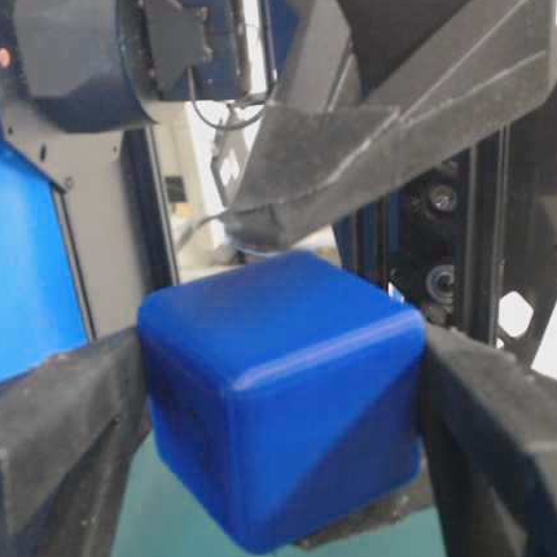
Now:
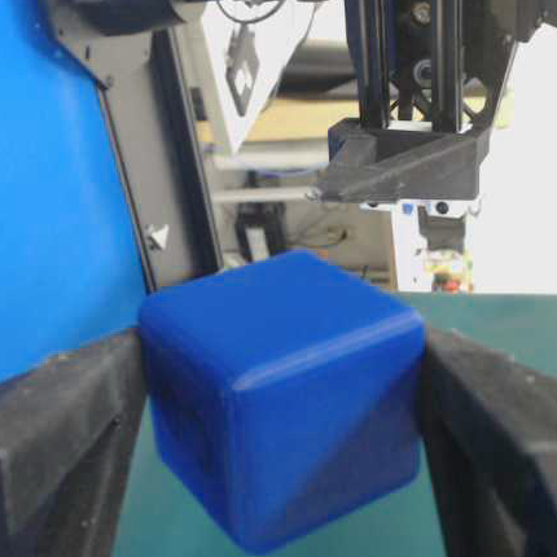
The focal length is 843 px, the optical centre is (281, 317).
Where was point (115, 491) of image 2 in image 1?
on the gripper
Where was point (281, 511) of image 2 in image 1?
moved
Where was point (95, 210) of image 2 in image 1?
[43, 327]
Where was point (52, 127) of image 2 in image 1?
out of view
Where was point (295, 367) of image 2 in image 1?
moved
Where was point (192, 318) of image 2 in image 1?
moved
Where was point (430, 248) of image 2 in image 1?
hidden
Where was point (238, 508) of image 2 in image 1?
moved
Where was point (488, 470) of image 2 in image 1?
on the gripper
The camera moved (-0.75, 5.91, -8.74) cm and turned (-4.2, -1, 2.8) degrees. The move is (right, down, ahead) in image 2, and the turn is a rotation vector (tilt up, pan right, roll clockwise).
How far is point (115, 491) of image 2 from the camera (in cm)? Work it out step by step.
Match in image 1: it moves with the camera, so can't triangulate
Depth by eye ≈ 13.8 cm
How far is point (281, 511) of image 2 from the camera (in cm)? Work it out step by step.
Match in image 1: it moved, so can't triangulate
Depth by eye ≈ 14.1 cm
